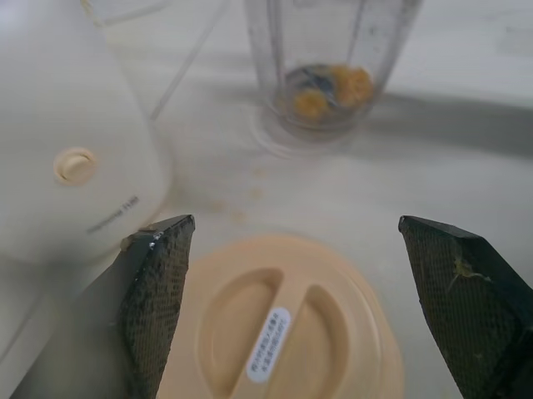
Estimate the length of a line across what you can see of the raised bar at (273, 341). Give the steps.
Actual span ≈ 1.4 cm
Opposite edges: (259, 335), (283, 345)
Span in pixels = √((283 - 259)² + (345 - 335)²) = 26 px
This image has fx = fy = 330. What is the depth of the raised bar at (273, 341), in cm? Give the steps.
Depth = focal length × actual span / span in pixels = 330 × 1.4 / 26 = 17.8 cm
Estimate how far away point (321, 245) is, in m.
0.221
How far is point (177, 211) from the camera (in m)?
0.256
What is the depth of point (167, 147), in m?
0.294
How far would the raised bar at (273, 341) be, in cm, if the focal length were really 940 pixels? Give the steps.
Depth = focal length × actual span / span in pixels = 940 × 1.4 / 26 = 50.6 cm
